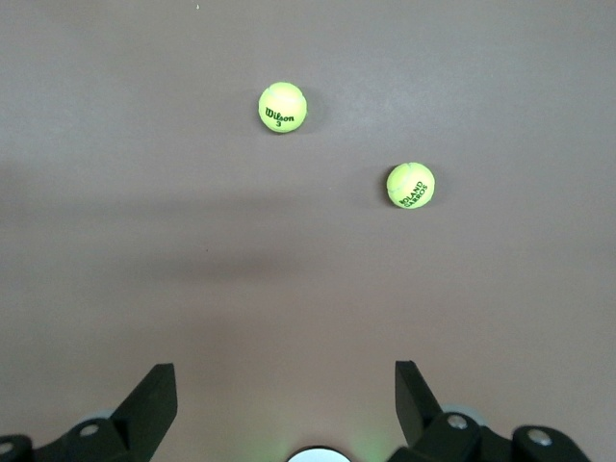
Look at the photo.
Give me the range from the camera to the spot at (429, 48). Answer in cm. 53.6 centimetres.
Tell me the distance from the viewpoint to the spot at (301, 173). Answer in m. 0.582 metres.
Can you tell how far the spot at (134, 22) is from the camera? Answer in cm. 53.5 centimetres.
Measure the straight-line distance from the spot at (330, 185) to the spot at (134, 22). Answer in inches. 14.6 inches.
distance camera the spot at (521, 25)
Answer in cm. 52.7 centimetres.
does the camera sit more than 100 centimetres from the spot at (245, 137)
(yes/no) No.
